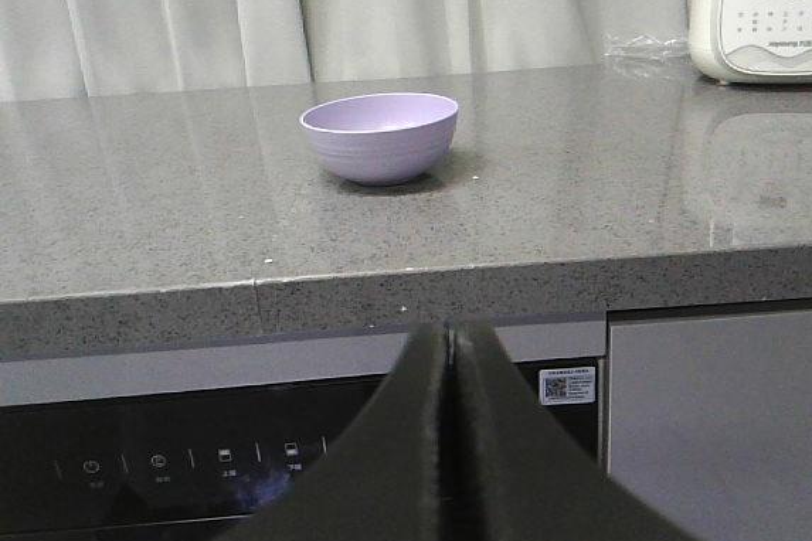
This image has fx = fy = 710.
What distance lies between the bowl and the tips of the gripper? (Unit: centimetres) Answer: ~43.0 cm.
